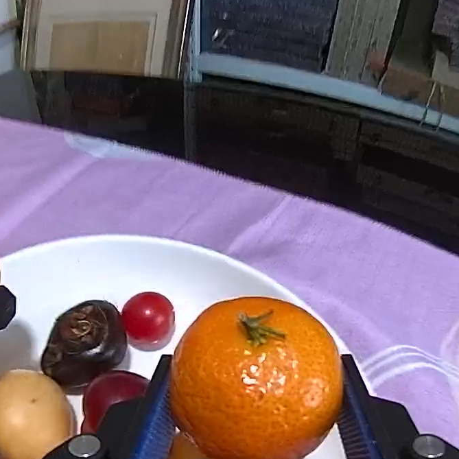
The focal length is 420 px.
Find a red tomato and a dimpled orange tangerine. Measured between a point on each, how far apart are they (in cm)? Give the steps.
Red tomato: pixel (149, 313), depth ~ 20.7 cm
Dimpled orange tangerine: pixel (255, 403), depth ~ 9.1 cm
Offset in the image plane ~ 5.4 cm
Depth offset = 20.7 - 9.1 = 11.6 cm
Total distance = sqrt(offset in the image plane**2 + depth offset**2) = sqrt(5.4**2 + 11.6**2) = 12.8 cm
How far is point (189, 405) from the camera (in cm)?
9.7
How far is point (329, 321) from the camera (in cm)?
24.8
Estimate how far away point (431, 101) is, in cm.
102.1
